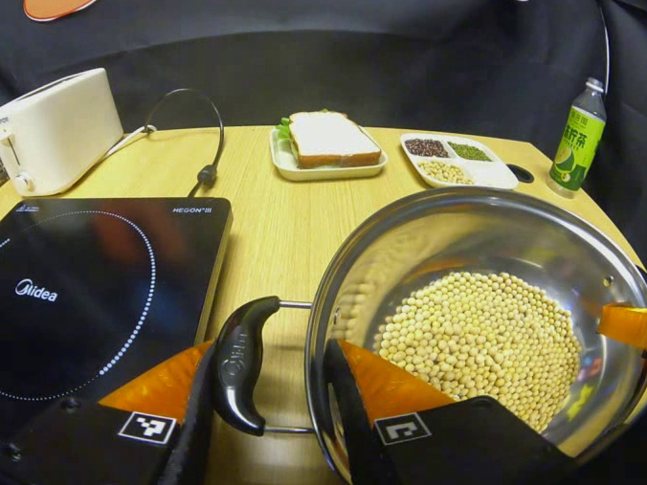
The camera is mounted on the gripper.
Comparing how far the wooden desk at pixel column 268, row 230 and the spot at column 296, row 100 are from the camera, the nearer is the wooden desk at pixel column 268, row 230.
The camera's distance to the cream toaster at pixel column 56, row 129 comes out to 250 millimeters.
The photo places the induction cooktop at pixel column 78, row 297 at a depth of 144 millimeters.
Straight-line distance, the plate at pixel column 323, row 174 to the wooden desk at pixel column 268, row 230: 105 millimeters.
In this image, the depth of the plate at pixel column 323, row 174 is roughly 331 millimeters.
